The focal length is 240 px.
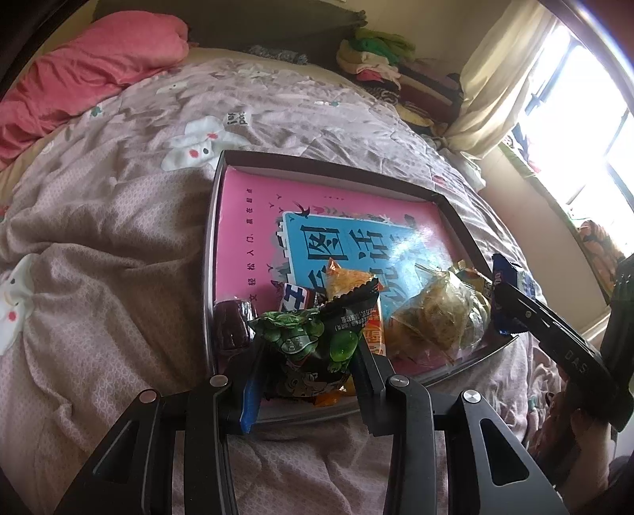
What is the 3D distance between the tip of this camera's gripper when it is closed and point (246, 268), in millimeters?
74

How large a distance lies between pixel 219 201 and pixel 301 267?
0.297 feet

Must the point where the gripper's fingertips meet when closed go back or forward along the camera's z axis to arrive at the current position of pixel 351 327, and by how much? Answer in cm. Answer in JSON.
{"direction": "back", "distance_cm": 3.5}

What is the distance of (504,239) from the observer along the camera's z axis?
1.302ft

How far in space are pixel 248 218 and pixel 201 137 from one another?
150mm

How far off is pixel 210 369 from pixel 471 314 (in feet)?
0.65

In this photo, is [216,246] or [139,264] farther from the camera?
[216,246]

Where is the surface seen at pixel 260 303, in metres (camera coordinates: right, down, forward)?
(-0.035, 0.022, 0.162)

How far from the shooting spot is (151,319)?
129mm

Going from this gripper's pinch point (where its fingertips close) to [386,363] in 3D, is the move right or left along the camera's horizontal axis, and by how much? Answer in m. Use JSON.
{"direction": "right", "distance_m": 0.029}

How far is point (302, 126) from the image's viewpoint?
0.38 meters

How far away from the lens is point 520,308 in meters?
0.14

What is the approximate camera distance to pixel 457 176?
21.37 inches

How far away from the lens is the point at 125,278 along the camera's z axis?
134 mm

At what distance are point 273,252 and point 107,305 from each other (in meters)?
0.13

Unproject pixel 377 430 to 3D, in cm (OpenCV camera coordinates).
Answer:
(2.0, 5.0, 6.3)

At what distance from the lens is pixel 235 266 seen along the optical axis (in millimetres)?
171

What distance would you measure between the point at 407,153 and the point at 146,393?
1.941 feet

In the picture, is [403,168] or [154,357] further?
[403,168]

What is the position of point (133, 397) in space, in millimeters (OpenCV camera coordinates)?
(-90, 63, 86)

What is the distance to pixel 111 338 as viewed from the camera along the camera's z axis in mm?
110

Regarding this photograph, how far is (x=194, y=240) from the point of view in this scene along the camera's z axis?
15.3 cm

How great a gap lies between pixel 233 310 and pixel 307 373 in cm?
5.4

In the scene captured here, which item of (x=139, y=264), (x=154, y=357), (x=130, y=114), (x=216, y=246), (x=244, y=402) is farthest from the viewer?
(x=130, y=114)

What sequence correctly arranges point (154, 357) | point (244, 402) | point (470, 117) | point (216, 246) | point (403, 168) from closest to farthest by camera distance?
point (244, 402)
point (154, 357)
point (216, 246)
point (403, 168)
point (470, 117)

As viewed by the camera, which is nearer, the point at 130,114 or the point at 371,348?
the point at 371,348

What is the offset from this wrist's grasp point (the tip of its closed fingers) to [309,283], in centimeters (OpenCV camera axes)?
(-0.2, -2.5, 5.4)
